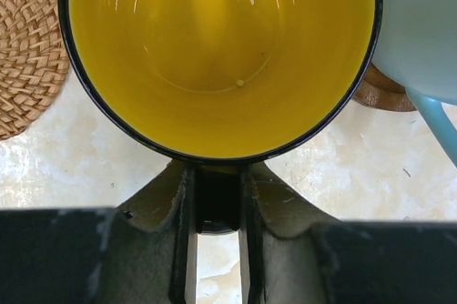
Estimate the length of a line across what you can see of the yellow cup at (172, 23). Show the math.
True span ≈ 8.6 cm
Edge pixels: (61, 23), (379, 23)
Span in the image = 379 - 61 = 318 px
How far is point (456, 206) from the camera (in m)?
0.23
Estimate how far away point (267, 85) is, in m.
0.14
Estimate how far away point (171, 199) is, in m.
0.09
